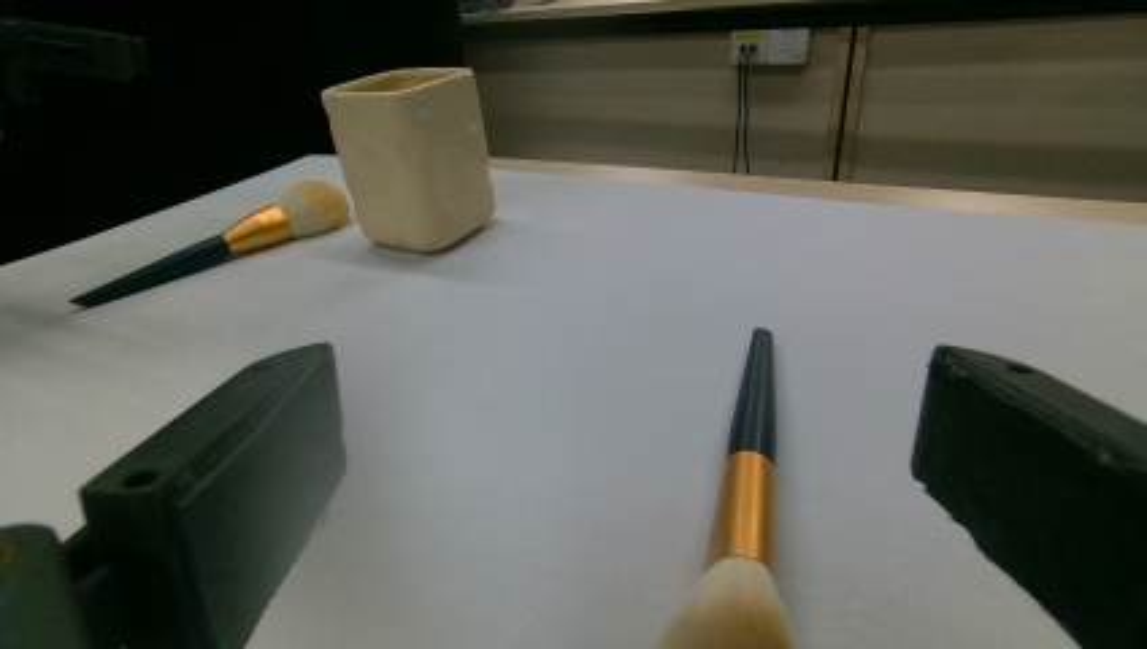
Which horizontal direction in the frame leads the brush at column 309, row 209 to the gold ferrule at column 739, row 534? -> right
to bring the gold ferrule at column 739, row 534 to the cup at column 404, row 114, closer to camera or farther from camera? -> farther
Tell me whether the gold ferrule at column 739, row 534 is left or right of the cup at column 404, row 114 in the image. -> right
